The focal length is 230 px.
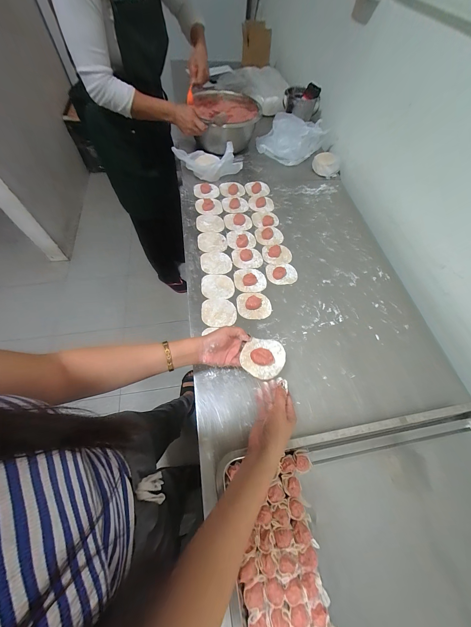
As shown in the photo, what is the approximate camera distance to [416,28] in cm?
70.4

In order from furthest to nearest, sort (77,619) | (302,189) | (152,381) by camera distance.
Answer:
(152,381) > (302,189) > (77,619)

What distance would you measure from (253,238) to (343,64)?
0.77m

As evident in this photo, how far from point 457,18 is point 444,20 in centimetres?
3.1

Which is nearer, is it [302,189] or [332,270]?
[332,270]

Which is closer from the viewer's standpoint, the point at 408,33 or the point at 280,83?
the point at 408,33

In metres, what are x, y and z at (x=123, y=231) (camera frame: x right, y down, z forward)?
(-0.837, -0.612, 1.727)

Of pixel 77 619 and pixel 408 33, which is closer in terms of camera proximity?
pixel 77 619

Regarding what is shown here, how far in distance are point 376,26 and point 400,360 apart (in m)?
1.00

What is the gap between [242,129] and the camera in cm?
83.3

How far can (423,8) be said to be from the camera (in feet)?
2.17

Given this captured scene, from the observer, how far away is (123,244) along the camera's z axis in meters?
1.76

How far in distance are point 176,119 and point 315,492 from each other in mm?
1101

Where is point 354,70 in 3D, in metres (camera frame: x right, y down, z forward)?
(0.430, -0.879, 0.834)

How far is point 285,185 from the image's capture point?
828mm

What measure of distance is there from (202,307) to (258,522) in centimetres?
42.8

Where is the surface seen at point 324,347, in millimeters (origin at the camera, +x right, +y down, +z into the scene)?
(214, 82, 555)

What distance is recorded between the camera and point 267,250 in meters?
0.68

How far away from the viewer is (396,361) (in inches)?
21.39

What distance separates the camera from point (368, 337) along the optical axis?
0.57m

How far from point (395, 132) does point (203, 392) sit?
1.29 m

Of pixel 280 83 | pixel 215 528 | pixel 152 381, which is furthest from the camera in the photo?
pixel 152 381

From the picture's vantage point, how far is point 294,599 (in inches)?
13.08
